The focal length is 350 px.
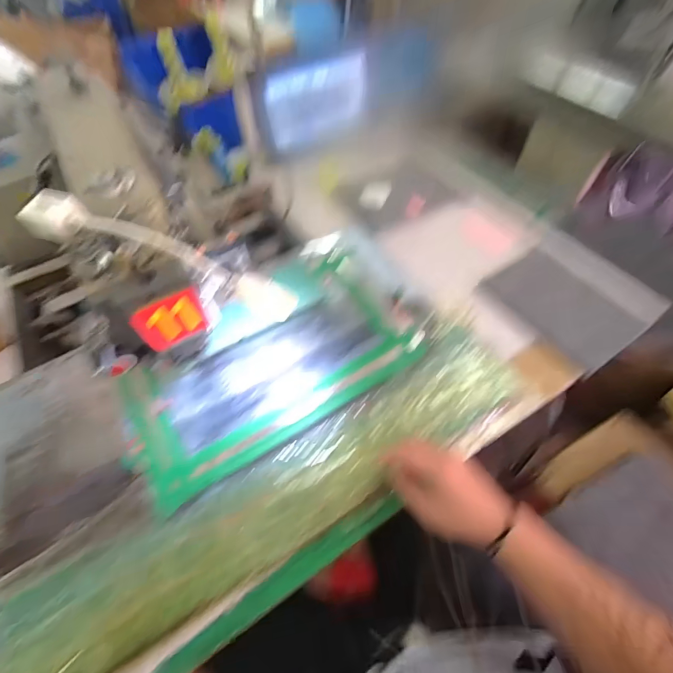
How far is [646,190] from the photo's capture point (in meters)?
1.415

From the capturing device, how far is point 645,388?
2.833 feet

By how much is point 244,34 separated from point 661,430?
4.630 ft

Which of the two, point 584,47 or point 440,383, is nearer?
point 440,383

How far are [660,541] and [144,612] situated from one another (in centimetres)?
94.5

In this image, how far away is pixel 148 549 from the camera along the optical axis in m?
0.434

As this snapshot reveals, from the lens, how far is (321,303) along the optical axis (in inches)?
23.95

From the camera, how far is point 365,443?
0.492 metres

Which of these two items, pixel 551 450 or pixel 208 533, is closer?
pixel 208 533

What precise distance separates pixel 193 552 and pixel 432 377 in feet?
1.290

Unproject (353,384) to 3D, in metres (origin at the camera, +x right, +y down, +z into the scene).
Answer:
(0.027, 0.073, 0.541)

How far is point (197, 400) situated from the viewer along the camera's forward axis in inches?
21.26

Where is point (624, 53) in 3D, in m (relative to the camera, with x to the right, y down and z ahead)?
(0.944, -0.925, 1.152)

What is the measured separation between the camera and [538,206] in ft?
3.973

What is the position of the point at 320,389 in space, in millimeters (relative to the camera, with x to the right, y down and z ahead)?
(-25, 83, 548)

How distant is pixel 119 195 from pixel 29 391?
36.1 centimetres

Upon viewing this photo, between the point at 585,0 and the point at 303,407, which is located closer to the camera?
the point at 303,407

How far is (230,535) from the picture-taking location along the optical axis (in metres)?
0.444

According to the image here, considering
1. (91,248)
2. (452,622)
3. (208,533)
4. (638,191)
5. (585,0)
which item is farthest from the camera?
(638,191)

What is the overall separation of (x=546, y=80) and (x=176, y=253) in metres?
1.691

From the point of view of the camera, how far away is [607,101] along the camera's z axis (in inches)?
43.62

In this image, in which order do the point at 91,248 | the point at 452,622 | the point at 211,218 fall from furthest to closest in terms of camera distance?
the point at 211,218 > the point at 452,622 > the point at 91,248

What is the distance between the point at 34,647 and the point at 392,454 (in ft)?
1.478
